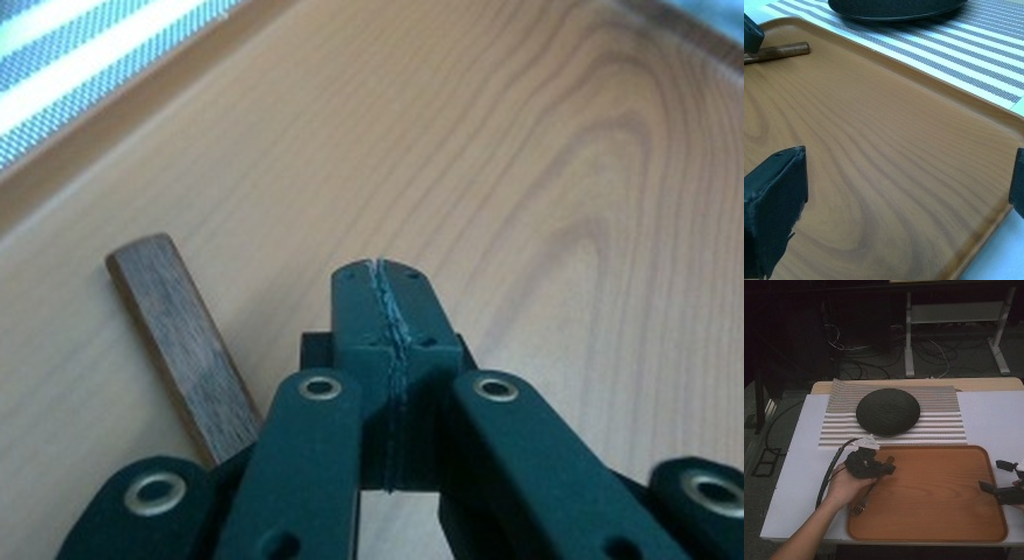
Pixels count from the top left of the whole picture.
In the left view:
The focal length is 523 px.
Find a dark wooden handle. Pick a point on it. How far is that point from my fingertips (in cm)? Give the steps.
Where the fingertips would meet: pixel (373, 306), depth ≈ 11.4 cm
Dark wooden handle: pixel (181, 337), depth ≈ 11.9 cm
Ahead = object depth - fingertip depth = 11.9 - 11.4 = 0.5 cm
Right of the fingertips ≈ -4.3 cm
Down from the fingertips ≈ 0.8 cm
Total distance = √(ahead² + right² + down²) = √(0.5² + (-4.3)² + 0.8²) = 4.4 cm
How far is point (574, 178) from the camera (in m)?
0.193
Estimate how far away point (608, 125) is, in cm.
21.5
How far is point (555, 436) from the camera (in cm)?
6.1
